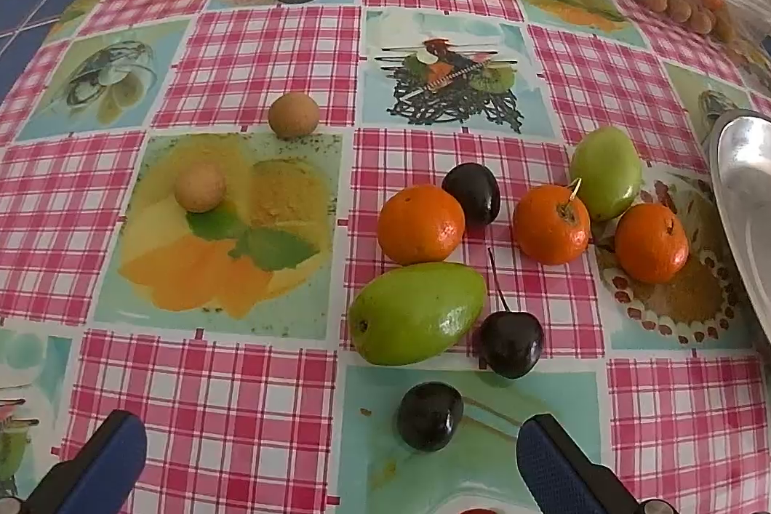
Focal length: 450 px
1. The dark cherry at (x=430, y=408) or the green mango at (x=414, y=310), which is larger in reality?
the green mango
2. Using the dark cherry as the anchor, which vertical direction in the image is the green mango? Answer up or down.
up
